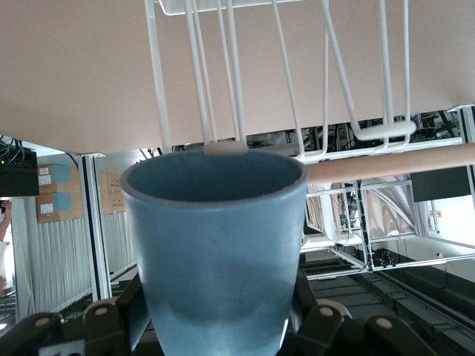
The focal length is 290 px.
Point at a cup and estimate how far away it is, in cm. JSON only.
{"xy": [215, 222], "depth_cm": 10.2}
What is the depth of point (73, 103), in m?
0.45
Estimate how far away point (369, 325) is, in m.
0.10
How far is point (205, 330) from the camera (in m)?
0.12
